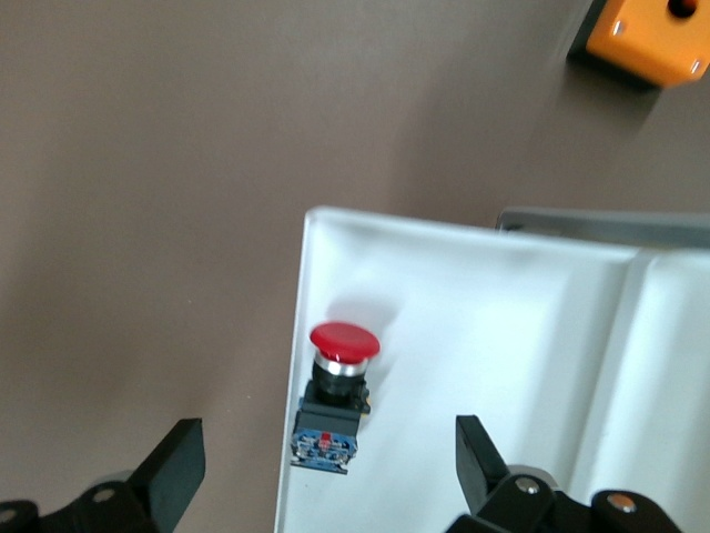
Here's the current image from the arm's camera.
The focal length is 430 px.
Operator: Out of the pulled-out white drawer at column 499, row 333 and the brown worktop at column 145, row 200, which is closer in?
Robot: pulled-out white drawer
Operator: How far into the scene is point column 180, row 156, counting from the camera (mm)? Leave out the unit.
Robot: 370
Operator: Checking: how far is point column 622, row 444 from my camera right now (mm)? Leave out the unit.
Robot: 224
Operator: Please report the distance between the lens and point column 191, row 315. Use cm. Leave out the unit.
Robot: 39.7
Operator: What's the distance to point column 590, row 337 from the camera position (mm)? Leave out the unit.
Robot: 240
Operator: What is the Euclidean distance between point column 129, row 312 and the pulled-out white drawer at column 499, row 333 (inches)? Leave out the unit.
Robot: 12.9
